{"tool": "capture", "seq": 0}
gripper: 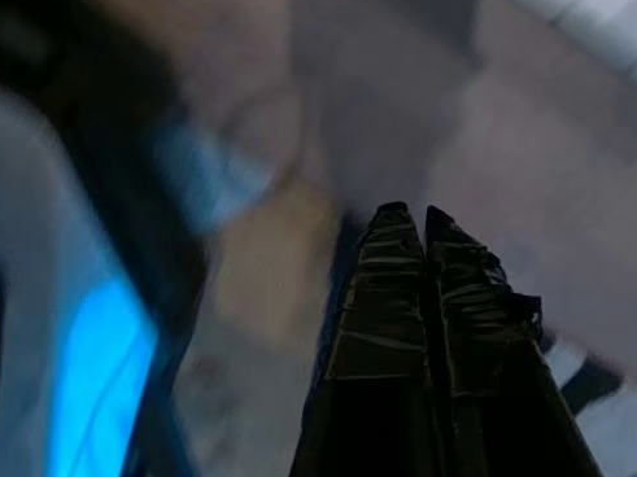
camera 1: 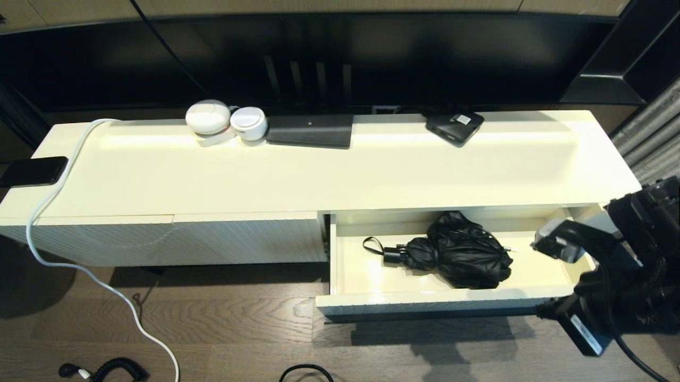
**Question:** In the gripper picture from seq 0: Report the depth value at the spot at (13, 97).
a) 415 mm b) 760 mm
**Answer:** a

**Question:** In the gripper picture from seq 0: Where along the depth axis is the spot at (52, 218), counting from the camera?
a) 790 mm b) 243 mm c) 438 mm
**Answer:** c

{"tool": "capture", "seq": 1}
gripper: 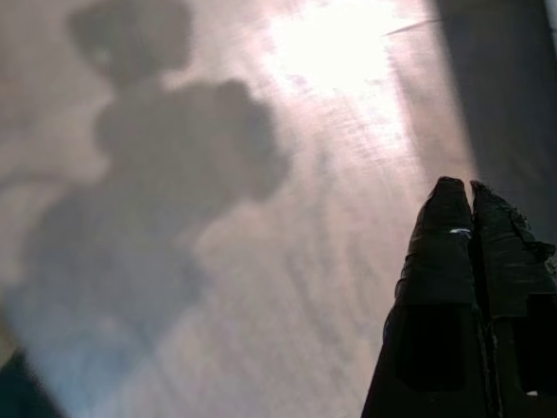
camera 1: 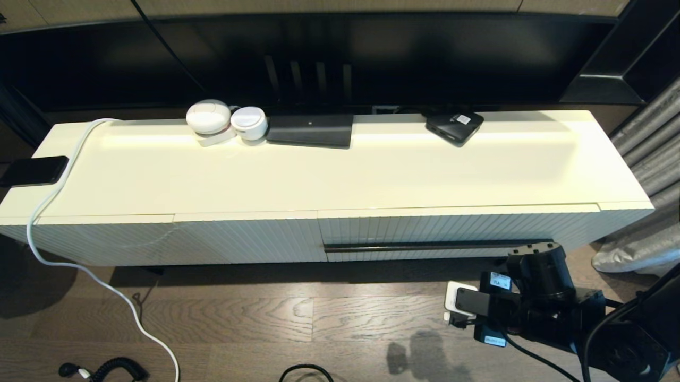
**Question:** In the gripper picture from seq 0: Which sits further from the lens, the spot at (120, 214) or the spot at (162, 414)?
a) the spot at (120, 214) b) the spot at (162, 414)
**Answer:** b

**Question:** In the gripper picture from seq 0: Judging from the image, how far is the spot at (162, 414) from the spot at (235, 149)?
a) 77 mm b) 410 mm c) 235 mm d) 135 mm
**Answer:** c

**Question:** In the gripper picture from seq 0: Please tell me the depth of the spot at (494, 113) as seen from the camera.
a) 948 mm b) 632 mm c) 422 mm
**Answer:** b

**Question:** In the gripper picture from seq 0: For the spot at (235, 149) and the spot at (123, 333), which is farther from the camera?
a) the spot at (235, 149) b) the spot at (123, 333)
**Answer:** a

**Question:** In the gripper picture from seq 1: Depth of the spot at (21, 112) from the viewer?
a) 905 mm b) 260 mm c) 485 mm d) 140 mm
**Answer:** c

